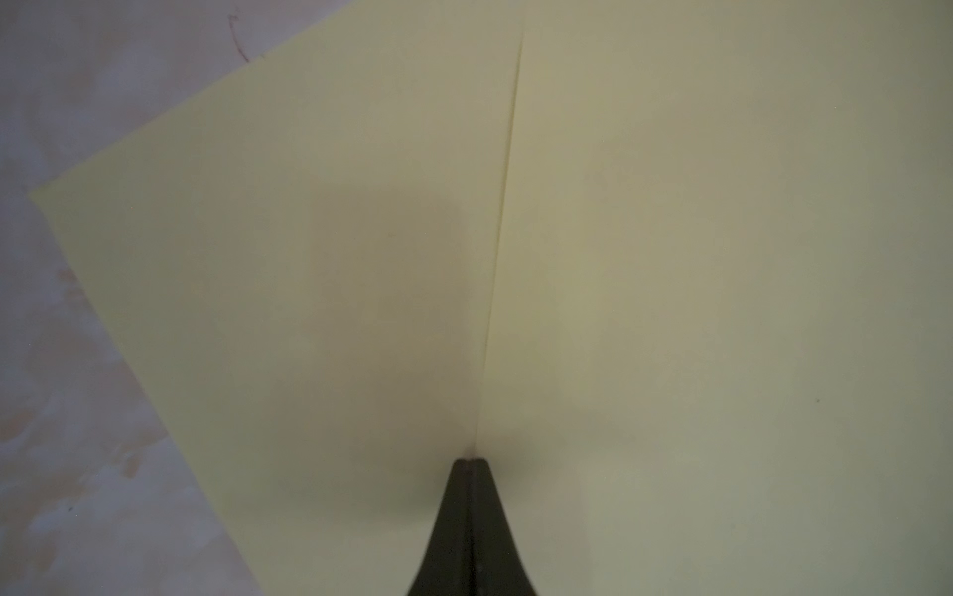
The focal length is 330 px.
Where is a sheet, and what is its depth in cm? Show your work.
Pixel: (276, 237)
Edges: (251, 63), (473, 436)
Apparent span = sqrt((473 - 251)**2 + (436 - 63)**2) = 434 px
True span ~ 10.9 cm
Depth = focal length * true span / apparent span = 330 * 10.9 / 434 = 8.3 cm
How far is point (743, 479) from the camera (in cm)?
9.4
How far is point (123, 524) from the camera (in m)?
0.10
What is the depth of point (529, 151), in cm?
8.6
